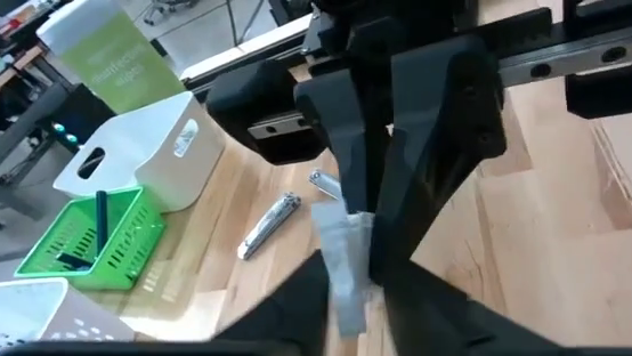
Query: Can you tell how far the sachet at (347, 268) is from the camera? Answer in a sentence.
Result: The sachet at (347, 268) is at a depth of 99 mm.
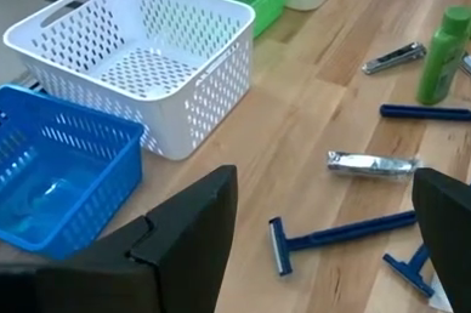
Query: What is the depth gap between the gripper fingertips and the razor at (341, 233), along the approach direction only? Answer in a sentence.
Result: The gripper's remaining advance to be level with the razor at (341, 233) is 152 mm.
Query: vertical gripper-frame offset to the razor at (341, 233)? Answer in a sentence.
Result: Looking through the wrist camera, the vertical separation between the gripper's forward line and the razor at (341, 233) is 123 mm down.
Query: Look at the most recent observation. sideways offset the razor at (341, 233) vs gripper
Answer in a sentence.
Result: With respect to the gripper tips, the lateral displacement of the razor at (341, 233) is 28 mm to the right.
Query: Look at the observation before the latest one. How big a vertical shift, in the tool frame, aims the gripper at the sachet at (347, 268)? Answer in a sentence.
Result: In the wrist view, the vertical jog that puts the tool tip in line with the sachet at (347, 268) is 6 mm up.
